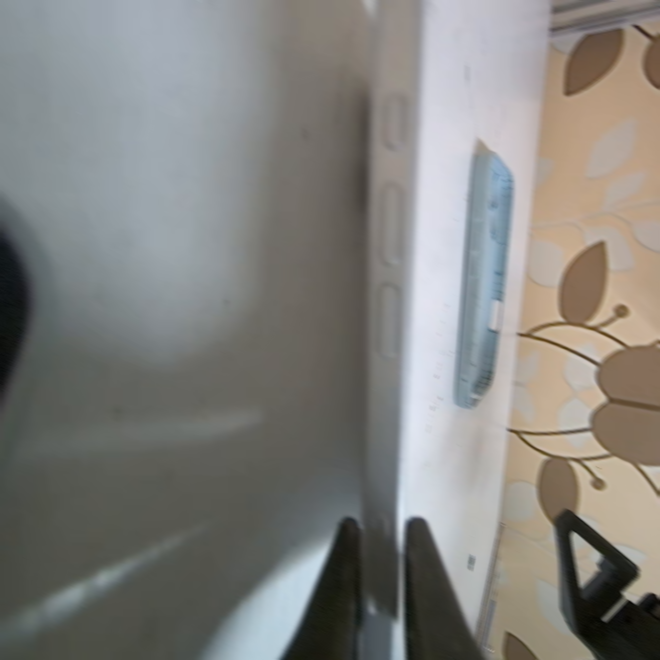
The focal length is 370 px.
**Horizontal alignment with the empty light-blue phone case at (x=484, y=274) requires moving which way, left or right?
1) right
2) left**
1) right

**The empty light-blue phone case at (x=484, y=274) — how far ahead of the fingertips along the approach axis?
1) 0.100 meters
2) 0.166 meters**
2) 0.166 meters

